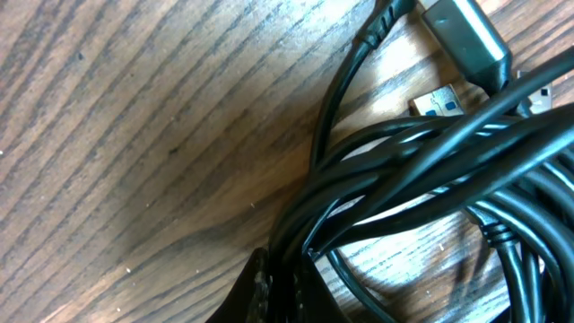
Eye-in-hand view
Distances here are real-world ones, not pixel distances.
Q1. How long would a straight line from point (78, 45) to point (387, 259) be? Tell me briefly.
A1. Just about 12.5cm.

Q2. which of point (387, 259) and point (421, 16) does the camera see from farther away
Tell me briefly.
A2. That would be point (387, 259).

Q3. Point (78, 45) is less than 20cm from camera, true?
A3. yes

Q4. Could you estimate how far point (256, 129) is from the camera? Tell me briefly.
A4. I'd say 9.4cm.

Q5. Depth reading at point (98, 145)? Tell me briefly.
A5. That's 9.6cm.

